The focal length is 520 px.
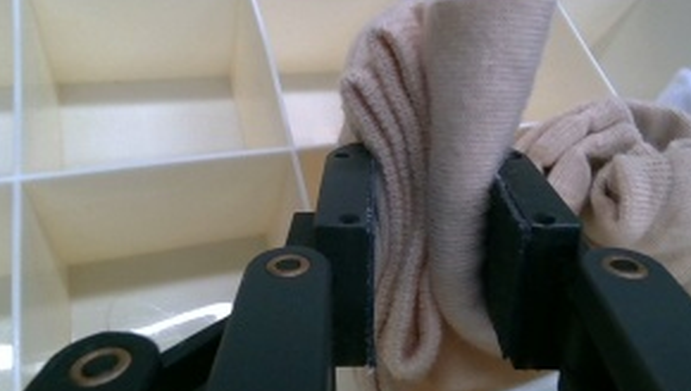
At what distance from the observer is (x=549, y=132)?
14.0cm

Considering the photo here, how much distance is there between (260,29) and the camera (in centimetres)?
14.0

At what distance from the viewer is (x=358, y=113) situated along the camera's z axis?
0.317 ft

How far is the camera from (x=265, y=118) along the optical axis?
145 mm

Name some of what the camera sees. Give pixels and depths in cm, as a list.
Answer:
- divided tray (106, 72): 17.1 cm

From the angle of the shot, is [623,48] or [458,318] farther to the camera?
[623,48]

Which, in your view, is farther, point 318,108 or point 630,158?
point 318,108

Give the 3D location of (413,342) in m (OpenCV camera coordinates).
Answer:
(0.013, 0.028, 0.101)

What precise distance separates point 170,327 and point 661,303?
0.396 ft

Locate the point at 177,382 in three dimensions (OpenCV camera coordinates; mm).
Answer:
(-20, 22, 63)

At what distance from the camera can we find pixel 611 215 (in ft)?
0.414

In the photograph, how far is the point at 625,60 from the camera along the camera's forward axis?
0.222m

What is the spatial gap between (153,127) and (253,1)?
2.19 inches

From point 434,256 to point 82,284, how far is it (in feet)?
0.329

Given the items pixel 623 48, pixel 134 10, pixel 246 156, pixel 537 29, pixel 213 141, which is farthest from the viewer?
pixel 623 48

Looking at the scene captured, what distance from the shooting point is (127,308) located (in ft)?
0.468

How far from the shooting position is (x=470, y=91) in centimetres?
8.6
